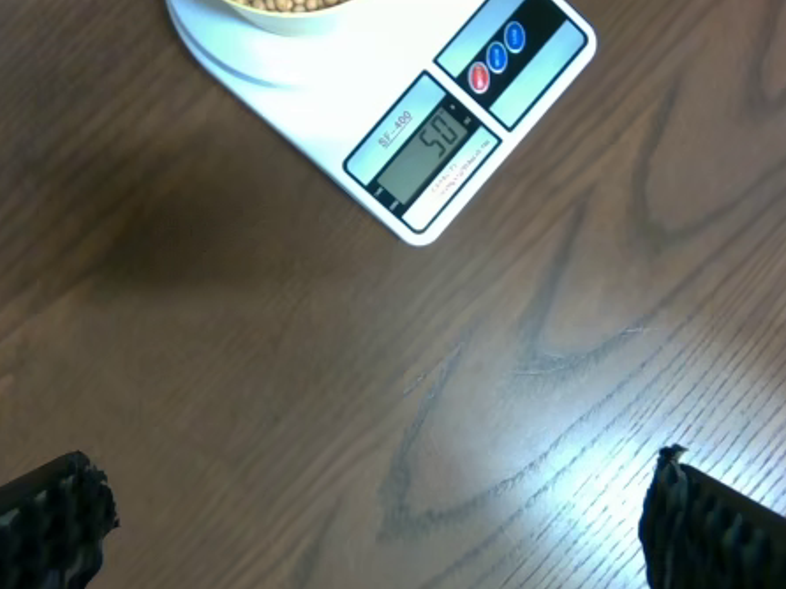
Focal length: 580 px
**Question:** How far does the pale yellow bowl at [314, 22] sit to either side of the jaws? [mm] Use signs: + is right.
**Answer:** -28

**Question:** Is moving up or moving down in the wrist cam view what aims the gripper at the white scale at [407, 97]?
**Answer:** up

**Question:** Need the vertical delta between the gripper's pointing axis and the display at [439, 136] in end-effector coordinates. [mm] Use signs: + is up.
**Answer:** 14

**Question:** Compute the depth of the pale yellow bowl in camera coordinates. [mm]
**Answer:** 251

**Question:** Quick one: in the hand's frame, is the pale yellow bowl up or down from the tool line, and how far? [mm] Positive means up.
**Answer:** 69

**Question:** Is the display at [439, 136] still farther away than 100 mm along the line the tool tip is pointing? Answer yes or no.
**Answer:** Yes

**Question:** How much more forward travel do the fingers need to be level with the white scale? [mm]
**Answer:** 240

**Question:** To get my fingers lined up with the display at [439, 136], which way and how far do I move sideways? [mm] Count right as positive.
**Answer:** 32

